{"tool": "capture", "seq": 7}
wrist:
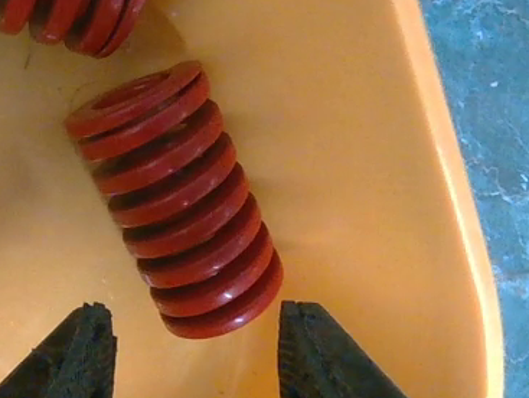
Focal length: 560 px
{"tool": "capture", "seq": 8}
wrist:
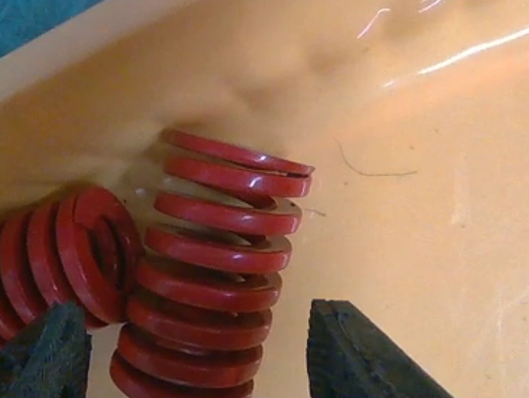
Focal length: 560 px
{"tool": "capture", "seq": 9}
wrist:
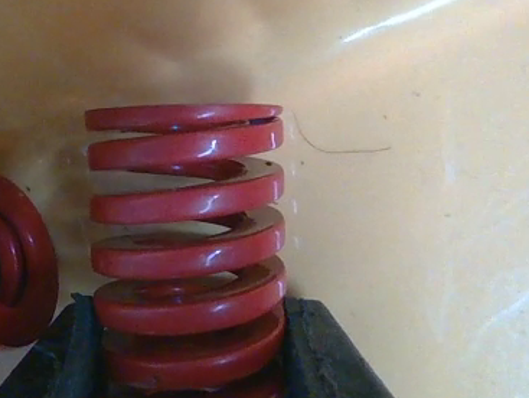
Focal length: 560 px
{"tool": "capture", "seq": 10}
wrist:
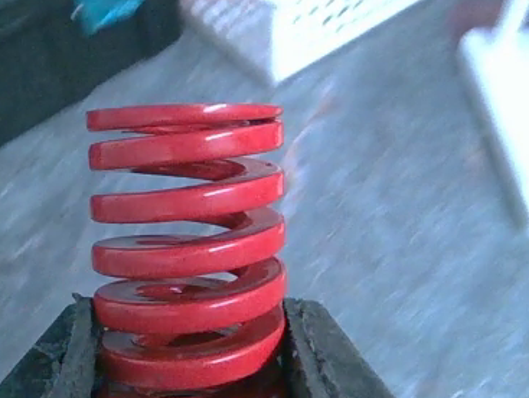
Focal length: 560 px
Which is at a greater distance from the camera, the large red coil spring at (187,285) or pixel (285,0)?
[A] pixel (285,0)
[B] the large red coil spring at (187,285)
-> A
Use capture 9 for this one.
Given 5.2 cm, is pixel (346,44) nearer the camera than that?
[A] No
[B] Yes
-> A
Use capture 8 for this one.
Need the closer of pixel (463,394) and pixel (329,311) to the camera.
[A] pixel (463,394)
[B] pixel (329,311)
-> B
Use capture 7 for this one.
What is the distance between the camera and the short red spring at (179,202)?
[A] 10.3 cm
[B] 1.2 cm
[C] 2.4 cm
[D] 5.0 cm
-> A
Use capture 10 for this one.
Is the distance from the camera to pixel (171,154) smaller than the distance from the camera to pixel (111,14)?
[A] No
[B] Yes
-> B
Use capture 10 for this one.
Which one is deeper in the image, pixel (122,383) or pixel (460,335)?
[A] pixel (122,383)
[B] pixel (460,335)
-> B
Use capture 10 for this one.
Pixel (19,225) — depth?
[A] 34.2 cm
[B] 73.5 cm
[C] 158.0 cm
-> A
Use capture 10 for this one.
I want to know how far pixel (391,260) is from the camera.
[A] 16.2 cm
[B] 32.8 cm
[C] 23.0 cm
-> B
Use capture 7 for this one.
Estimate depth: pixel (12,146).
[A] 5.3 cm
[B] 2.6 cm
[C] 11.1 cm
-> C
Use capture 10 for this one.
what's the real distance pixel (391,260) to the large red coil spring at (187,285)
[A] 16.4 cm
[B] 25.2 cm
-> B
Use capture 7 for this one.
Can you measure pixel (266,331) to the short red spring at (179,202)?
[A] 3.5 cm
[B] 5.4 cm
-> B
